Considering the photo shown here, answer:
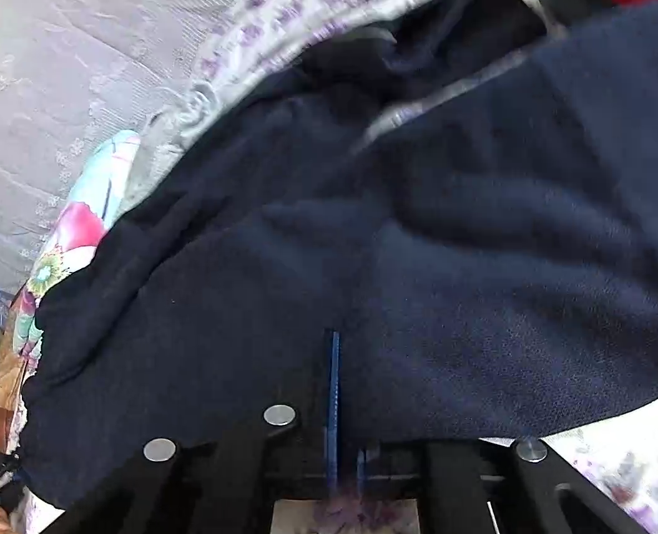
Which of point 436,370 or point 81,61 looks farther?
point 81,61

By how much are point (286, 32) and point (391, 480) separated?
502mm

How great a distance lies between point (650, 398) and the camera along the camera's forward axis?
66 mm

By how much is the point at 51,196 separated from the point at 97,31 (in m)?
0.484

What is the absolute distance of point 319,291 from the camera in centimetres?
15.5

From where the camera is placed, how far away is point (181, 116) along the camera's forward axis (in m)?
0.377

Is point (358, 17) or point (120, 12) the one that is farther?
point (120, 12)

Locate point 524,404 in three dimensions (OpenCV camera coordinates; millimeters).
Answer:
(50, 36, 86)

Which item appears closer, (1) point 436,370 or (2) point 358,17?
(1) point 436,370

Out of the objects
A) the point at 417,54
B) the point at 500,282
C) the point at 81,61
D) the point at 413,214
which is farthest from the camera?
the point at 81,61

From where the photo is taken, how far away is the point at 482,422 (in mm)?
86

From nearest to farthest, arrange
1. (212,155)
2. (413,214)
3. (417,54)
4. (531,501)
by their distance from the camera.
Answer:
(531,501) → (413,214) → (417,54) → (212,155)

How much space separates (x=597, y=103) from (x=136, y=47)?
762mm

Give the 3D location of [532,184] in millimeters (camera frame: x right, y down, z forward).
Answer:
(66, -26, 111)

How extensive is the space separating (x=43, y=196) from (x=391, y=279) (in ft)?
3.482

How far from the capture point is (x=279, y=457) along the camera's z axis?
7.3cm

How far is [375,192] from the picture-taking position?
0.160 meters

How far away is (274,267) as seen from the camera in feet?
0.575

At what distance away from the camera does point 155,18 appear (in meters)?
0.532

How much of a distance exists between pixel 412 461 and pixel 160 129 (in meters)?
0.475

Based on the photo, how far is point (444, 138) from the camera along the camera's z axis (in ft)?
0.468

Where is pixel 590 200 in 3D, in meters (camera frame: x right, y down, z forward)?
(0.079, -0.019, 0.096)

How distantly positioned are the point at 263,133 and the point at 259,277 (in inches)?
4.47
